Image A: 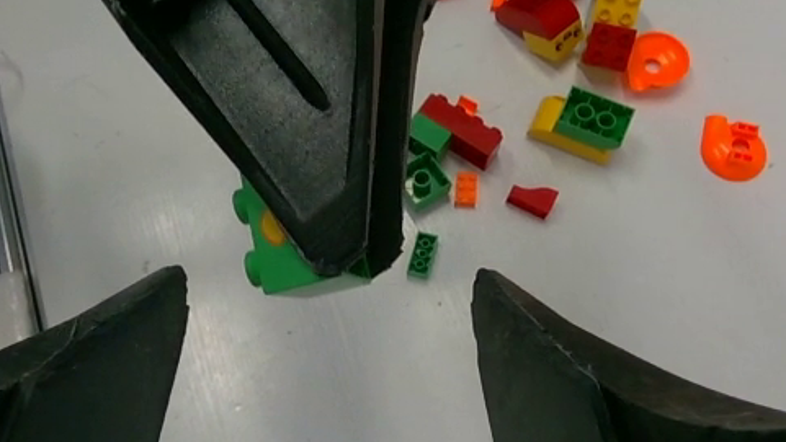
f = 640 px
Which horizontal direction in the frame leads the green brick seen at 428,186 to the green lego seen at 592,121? right
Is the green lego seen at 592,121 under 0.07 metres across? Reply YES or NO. YES.
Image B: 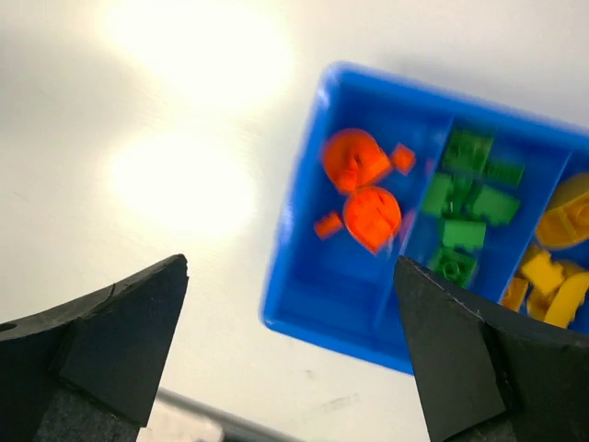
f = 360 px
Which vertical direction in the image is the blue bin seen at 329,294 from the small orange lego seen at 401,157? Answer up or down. down
